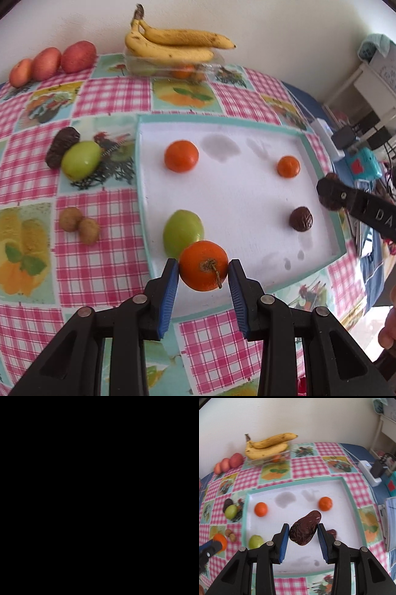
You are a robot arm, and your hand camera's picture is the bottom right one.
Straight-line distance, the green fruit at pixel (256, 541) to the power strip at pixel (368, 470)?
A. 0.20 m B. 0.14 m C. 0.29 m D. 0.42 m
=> D.
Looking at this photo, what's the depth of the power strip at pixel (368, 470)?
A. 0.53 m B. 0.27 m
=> B.
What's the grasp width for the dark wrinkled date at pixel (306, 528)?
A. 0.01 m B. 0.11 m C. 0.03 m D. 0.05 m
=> C.
